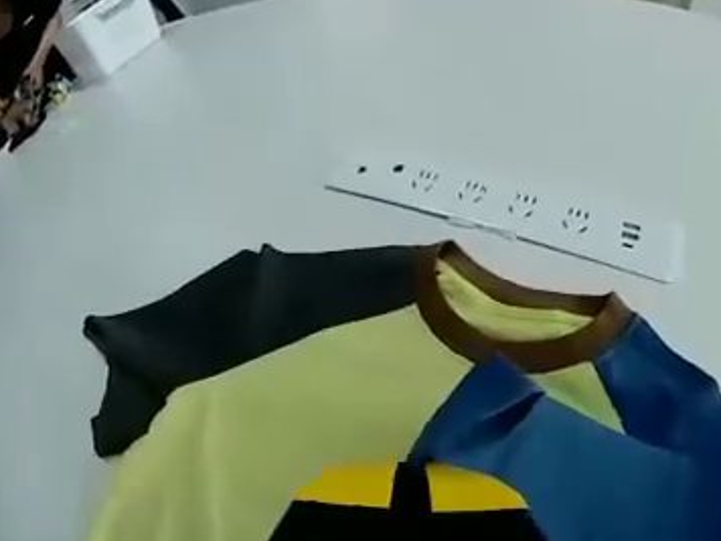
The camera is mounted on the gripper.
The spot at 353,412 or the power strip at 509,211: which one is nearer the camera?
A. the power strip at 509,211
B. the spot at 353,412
B
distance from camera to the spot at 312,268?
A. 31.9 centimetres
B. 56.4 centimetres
A
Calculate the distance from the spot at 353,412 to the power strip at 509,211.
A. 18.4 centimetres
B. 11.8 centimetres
A
